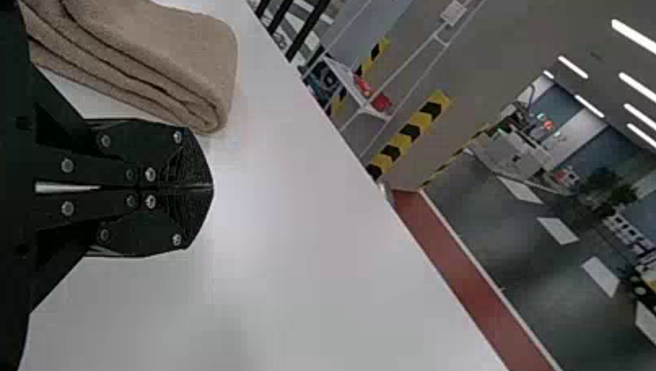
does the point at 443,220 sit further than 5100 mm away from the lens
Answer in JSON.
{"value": false}
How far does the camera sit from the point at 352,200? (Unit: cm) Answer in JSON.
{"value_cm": 46.0}
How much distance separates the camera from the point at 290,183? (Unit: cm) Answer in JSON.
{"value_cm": 40.5}
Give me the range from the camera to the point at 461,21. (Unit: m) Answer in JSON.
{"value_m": 2.082}
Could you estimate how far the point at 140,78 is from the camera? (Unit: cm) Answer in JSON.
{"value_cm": 32.6}
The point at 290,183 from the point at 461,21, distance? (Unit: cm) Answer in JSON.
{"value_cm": 211.0}
